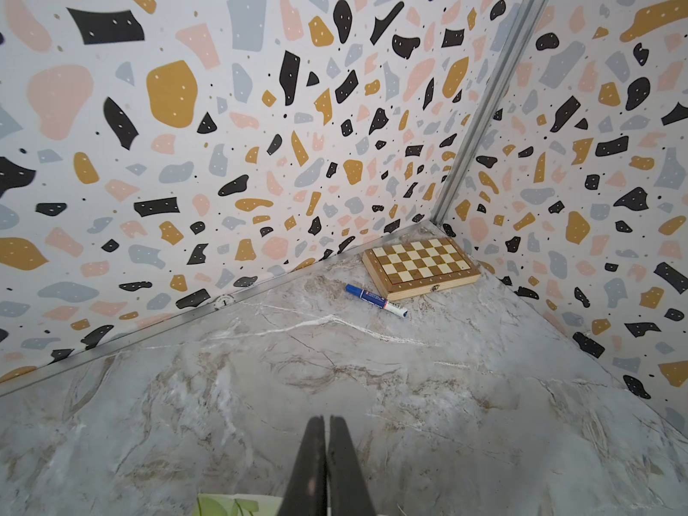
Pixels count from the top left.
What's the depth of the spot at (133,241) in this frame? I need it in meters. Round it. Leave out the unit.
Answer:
0.39
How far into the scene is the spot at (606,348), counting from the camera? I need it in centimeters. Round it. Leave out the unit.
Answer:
63
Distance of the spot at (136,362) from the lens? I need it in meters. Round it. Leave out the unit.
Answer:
0.43
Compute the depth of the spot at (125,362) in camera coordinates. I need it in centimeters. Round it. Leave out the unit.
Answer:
43
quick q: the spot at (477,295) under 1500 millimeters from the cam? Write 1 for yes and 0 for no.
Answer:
1
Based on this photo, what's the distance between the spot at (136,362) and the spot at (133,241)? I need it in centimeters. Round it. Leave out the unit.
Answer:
18
